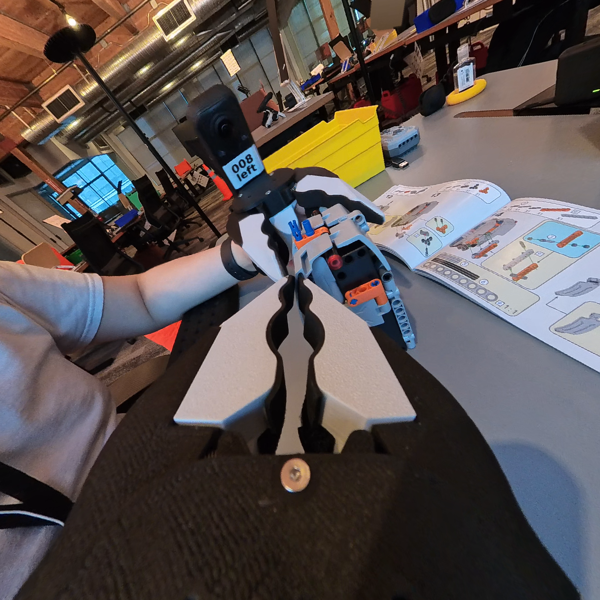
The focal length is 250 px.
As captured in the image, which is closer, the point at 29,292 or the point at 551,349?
the point at 551,349

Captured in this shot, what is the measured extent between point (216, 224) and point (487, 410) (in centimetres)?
423.8

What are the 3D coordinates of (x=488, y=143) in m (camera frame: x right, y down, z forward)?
(0.271, -0.225, 0.362)

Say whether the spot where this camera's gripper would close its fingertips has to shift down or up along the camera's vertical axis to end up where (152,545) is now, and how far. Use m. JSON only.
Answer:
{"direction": "down", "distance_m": 0.054}

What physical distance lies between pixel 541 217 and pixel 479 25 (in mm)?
2372

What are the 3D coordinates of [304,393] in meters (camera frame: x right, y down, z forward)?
(0.004, 0.081, 0.219)

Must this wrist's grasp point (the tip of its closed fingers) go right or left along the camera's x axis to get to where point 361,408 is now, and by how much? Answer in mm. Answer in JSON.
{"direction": "right", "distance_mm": 18}

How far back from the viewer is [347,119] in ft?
1.741

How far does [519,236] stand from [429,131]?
0.409m

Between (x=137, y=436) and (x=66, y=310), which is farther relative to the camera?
(x=66, y=310)

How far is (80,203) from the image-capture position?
14.347 feet

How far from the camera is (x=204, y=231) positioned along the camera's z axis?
3962 mm

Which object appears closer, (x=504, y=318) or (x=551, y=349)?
(x=551, y=349)

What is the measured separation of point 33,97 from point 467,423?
7.585m

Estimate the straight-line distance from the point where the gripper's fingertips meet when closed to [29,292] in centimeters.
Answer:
36.0

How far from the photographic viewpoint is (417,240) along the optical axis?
0.857 ft

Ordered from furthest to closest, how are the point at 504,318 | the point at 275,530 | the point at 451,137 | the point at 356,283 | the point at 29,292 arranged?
the point at 451,137 > the point at 29,292 > the point at 504,318 > the point at 356,283 > the point at 275,530

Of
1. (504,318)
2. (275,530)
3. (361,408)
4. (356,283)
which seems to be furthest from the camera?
(504,318)

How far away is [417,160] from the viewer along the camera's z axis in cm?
43.7

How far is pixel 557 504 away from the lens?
0.372 ft

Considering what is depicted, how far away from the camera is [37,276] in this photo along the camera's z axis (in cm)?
32.0

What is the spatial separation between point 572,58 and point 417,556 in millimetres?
521

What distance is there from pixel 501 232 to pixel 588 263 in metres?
0.064

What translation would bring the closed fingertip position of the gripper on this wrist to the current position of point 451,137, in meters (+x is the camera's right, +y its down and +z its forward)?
(0.263, -0.267, 0.281)

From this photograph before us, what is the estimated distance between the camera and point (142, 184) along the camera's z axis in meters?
3.030

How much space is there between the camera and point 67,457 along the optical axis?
0.777 feet

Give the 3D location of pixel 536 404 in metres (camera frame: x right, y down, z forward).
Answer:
(0.132, 0.058, 0.141)
